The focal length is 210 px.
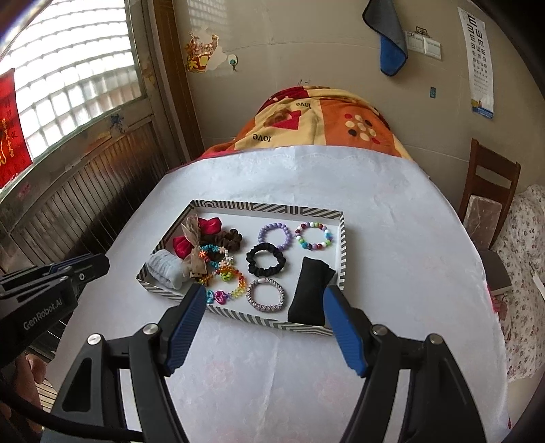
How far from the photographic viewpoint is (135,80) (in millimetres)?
483

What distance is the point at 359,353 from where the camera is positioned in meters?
0.066

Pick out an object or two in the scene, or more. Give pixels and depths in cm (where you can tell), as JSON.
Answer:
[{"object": "wooden chair", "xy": [491, 191]}, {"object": "glass-block window", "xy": [68, 85]}, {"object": "orange patterned blanket", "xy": [324, 123], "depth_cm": 56.8}, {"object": "woven bracelet", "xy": [265, 295]}, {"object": "eye chart", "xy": [480, 61]}]

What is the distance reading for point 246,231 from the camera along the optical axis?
41.2 cm

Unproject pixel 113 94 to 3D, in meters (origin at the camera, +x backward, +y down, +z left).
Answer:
(-0.422, -0.441, 0.474)

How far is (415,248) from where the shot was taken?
1.079ft

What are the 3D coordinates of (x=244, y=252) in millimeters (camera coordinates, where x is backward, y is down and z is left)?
(-374, 35, 33)

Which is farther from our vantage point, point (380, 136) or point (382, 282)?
point (380, 136)

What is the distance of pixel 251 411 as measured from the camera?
0.612ft

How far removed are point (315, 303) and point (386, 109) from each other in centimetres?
77.9

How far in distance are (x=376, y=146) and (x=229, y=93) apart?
0.606m

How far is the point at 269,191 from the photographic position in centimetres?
48.5

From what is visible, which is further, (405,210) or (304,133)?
(304,133)

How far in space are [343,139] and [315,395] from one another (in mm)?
582

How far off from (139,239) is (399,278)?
54.8 cm

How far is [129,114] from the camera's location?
19.86 inches

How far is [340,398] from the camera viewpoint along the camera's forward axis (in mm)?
185

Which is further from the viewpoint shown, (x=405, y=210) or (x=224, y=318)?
(x=405, y=210)
